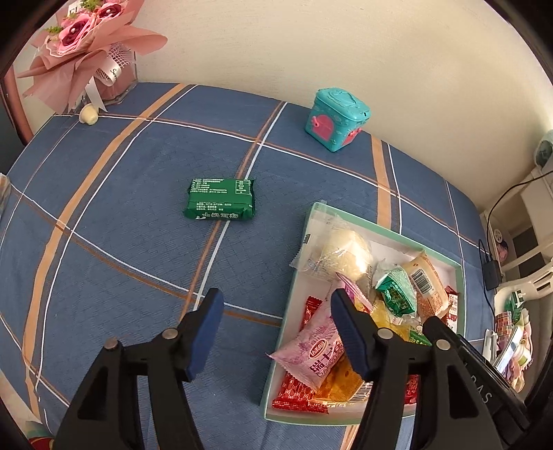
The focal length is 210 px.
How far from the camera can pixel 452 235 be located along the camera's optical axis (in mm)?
323

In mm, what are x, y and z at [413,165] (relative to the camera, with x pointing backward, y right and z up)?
(-381, 306, 160)

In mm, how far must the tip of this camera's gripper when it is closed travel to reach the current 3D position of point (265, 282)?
89

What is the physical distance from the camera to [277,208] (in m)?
0.255

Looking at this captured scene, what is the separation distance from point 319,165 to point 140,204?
25.3 cm

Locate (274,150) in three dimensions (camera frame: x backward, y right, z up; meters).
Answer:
(-0.294, -0.002, 0.127)

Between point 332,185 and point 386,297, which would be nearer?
point 386,297

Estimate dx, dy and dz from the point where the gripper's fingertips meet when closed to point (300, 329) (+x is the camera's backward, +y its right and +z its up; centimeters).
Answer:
(-6.8, 2.5, -5.6)

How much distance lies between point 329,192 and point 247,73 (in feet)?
1.074

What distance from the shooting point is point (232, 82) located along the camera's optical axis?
37.4cm

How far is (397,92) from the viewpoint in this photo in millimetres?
308

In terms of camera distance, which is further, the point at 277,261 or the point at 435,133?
the point at 435,133

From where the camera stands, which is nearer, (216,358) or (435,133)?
(216,358)

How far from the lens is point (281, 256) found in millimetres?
233

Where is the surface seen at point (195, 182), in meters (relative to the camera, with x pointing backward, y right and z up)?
(-0.219, -0.089, 0.061)

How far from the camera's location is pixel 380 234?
0.252 metres

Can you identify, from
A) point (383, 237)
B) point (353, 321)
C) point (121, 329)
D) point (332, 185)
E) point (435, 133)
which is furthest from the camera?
point (435, 133)

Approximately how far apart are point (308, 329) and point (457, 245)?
379mm

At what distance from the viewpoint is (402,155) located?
38.8 cm

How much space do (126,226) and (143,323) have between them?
115mm

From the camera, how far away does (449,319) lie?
214 mm

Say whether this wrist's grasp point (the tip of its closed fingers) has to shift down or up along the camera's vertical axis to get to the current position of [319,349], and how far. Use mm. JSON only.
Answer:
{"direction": "down", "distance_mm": 55}

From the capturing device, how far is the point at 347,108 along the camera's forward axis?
0.257 meters

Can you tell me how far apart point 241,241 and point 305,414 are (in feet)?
0.649

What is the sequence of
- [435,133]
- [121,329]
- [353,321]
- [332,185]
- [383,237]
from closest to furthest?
1. [353,321]
2. [121,329]
3. [383,237]
4. [332,185]
5. [435,133]

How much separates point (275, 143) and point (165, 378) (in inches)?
12.43

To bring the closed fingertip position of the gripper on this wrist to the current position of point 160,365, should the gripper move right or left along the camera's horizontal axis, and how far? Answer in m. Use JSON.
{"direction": "left", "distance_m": 0.039}
